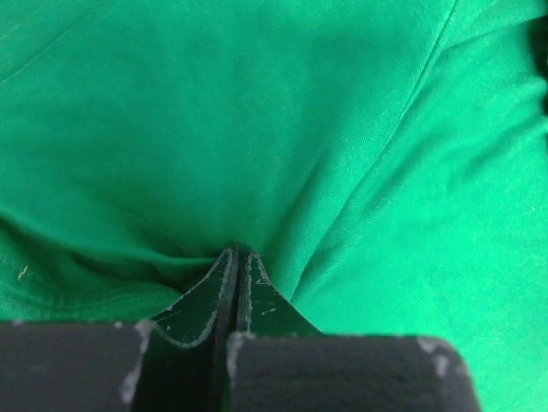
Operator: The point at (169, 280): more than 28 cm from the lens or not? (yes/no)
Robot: No
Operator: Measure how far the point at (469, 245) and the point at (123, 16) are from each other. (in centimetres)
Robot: Around 20.4 cm
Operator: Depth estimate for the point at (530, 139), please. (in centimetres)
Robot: Around 21.1 cm
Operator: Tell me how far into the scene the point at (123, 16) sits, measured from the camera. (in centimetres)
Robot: Around 11.2 cm
